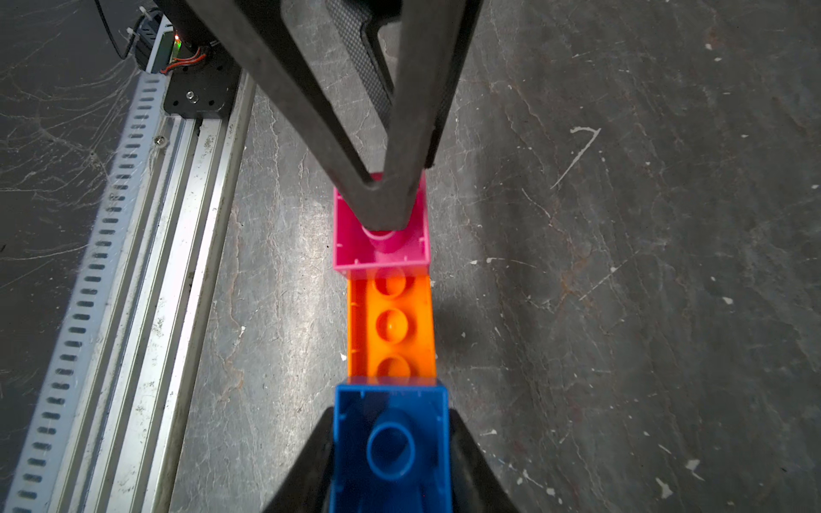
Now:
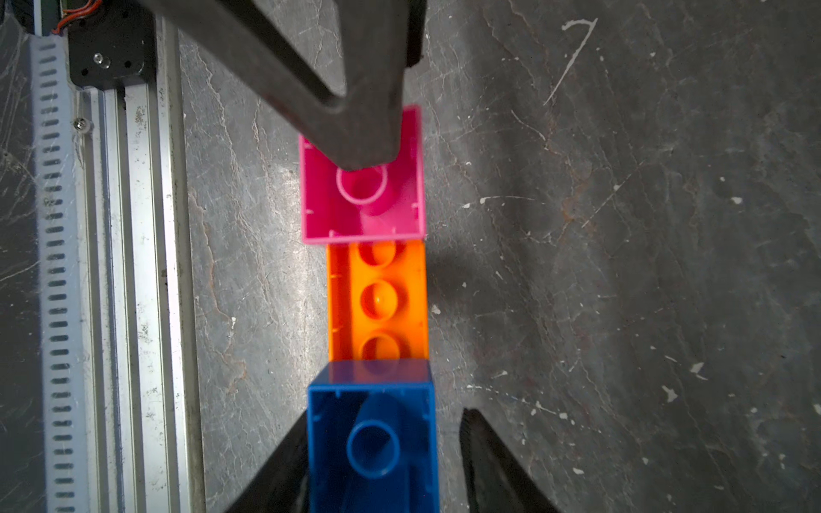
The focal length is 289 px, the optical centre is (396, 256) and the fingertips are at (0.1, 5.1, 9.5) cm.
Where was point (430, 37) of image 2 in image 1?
[459, 121]
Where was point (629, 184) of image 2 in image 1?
[625, 268]
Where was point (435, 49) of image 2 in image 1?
[462, 130]
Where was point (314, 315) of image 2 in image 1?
[318, 338]
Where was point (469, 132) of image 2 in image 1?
[483, 200]
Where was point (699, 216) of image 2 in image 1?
[692, 309]
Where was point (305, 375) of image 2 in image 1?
[298, 397]
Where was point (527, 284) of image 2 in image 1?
[524, 345]
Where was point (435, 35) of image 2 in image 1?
[463, 120]
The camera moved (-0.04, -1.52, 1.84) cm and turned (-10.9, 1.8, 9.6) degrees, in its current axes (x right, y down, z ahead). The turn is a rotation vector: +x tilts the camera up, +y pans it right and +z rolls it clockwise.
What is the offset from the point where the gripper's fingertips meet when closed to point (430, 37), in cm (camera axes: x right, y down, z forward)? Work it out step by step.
In image 1: (459, 121)
Lens distortion: small
Without the rotation = (459, 121) rotated by (10.9, -1.8, -9.6) degrees = (426, 38)
Disparity in x = 426 − 430 = -4 px, too small to triangulate
Depth by eye ≈ 22.4 cm
Right of the camera ≈ 2.7 cm
Down from the camera ≈ -15.9 cm
From the fingertips = (right, down, depth) − fingertips = (2.7, -15.9, 22.4) − (0.1, 5.1, 9.5) = (2.6, -21.0, 12.9) cm
If I closed now, would that point be between the fingertips? no
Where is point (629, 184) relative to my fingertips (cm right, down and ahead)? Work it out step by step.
In image 1: (625, 268)
Lens distortion: small
Without the rotation = (625, 268) rotated by (10.9, -1.8, -9.6) degrees = (610, 175)
Disparity in x = 610 − 629 = -19 px
Pixels from centre = 610 − 396 = 214 px
Depth = (focal length × move right − pixels from centre × move ahead) ÷ disparity = (289 × (-0.04) − 214 × 1.84) ÷ (-19) = (-11.56 − 393.76) ÷ (-19) = -405.32 ÷ (-19) = 21.3 cm
Right of the camera ≈ 17.3 cm
Down from the camera ≈ -5.0 cm
From the fingertips = (right, down, depth) − fingertips = (17.3, -5.0, 21.3) − (0.1, 5.1, 9.5) = (17.2, -10.1, 11.8) cm
If I closed now, would that point be between the fingertips? no
